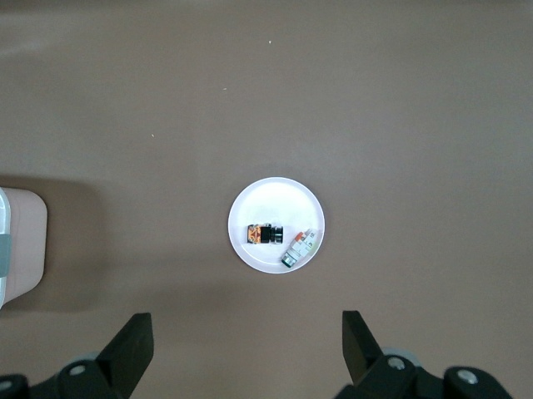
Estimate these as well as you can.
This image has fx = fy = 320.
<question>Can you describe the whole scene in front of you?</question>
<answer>I'm looking down at a plain grey-brown surface with a round white plate holding two small cylindrical objects that look like batteries. A white container with a grey-blue patch is partly visible at the left edge. Two black gripper fingers reach in from the bottom of the view.</answer>
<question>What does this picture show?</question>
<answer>It shows a white plate with two small battery-like objects on a plain brownish surface, with part of a white container to the left and black gripper fingers at the bottom.</answer>
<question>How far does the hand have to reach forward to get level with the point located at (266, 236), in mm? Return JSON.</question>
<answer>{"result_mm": 436}</answer>
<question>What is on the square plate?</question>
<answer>The plate is actually round, and it holds two small cylindrical objects that look like batteries.</answer>
